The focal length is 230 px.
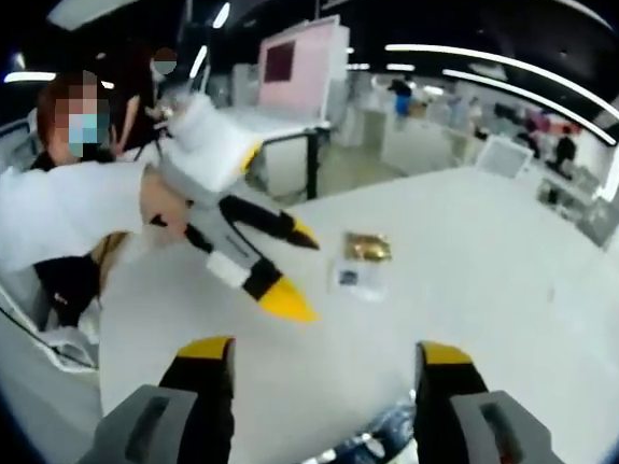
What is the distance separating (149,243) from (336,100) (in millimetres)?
3716

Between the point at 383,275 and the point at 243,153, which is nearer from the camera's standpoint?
the point at 243,153

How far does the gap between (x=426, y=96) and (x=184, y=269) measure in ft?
11.65

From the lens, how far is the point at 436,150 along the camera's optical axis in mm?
2088

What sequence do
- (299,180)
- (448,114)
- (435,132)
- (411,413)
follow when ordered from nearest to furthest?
(411,413)
(299,180)
(435,132)
(448,114)

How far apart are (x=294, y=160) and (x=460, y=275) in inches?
63.43

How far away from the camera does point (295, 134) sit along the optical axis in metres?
0.41

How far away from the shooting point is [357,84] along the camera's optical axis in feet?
10.45

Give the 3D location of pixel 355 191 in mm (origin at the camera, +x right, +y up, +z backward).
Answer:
(99, 88, -477)

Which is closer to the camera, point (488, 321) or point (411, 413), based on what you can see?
point (411, 413)

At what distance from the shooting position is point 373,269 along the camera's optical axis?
0.28 m

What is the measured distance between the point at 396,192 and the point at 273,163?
1.34m

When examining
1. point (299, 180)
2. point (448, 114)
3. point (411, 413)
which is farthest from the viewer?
point (448, 114)

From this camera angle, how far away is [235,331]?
207mm

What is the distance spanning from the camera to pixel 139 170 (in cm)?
15.6

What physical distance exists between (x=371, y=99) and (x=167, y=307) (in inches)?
127.45

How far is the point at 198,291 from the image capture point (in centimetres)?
24.8

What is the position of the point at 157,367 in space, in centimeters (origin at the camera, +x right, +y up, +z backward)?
(-15.3, -13.3, -16.0)

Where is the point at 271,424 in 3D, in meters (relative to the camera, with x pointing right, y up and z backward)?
(-0.032, -0.152, -0.131)

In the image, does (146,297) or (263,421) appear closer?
(263,421)

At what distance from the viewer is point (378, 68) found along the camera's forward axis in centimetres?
320.1

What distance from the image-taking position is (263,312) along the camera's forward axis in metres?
0.23

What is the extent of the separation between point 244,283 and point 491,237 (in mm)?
440
